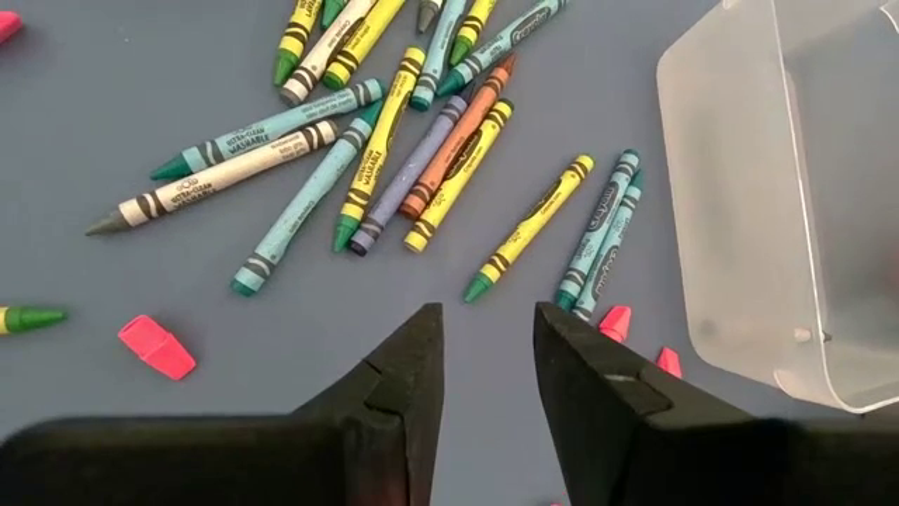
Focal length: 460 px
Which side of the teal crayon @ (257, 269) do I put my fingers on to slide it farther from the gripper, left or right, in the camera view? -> right
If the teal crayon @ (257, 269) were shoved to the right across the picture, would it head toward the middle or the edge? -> the middle
